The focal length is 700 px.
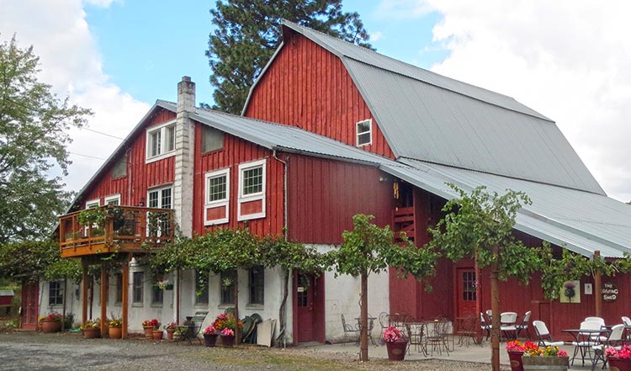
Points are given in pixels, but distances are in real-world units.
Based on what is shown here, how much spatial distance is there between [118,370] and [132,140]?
12439mm

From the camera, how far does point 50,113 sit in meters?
32.4

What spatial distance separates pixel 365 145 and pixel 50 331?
12257mm

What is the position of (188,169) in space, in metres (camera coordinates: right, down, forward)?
(-3.78, -0.48, 20.92)

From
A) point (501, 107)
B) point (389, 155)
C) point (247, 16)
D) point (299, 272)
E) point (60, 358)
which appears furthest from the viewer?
point (247, 16)

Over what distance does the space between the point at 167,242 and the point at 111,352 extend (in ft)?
15.8

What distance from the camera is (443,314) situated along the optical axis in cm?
1992

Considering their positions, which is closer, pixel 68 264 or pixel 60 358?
pixel 60 358

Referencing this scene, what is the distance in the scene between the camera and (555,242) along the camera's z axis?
1516cm

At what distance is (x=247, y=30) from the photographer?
37781mm

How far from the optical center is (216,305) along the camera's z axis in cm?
1908

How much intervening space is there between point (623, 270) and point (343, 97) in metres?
12.2

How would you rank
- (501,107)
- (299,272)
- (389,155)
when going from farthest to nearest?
(501,107), (389,155), (299,272)

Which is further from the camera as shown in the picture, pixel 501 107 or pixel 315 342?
pixel 501 107

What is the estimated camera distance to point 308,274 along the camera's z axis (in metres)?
17.7

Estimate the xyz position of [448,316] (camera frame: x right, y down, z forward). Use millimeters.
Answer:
(3781, 3745, 20000)

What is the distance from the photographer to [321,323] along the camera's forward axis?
17.7 m

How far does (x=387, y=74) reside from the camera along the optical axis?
24.8m

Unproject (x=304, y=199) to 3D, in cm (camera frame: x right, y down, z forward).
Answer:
(-27, 37, 1791)

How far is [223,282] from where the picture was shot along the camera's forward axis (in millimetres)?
18828

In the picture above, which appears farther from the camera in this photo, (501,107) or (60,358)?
(501,107)

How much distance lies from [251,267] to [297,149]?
10.8 feet

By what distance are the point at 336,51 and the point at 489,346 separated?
443 inches
